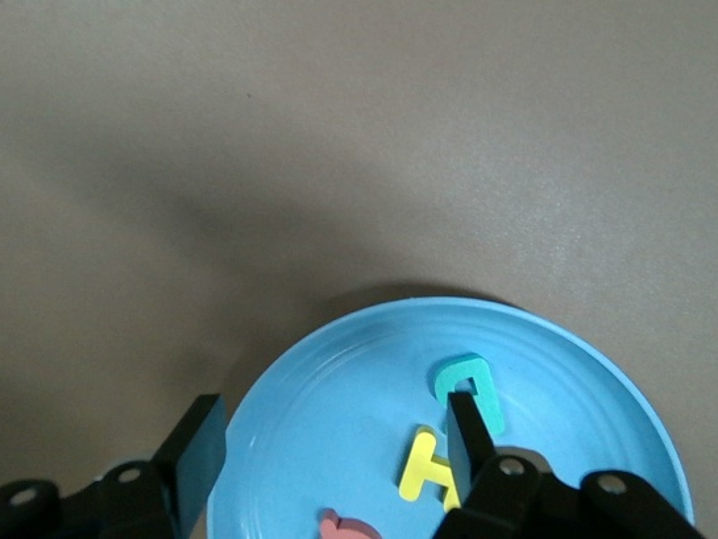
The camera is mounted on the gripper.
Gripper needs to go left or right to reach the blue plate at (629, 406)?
Aligning the TCP with the blue plate at (629, 406) requires a shift to the right.

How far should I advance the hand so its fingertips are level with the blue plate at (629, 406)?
For the fingertips to be even with the blue plate at (629, 406), the arm must advance 3.5 cm.

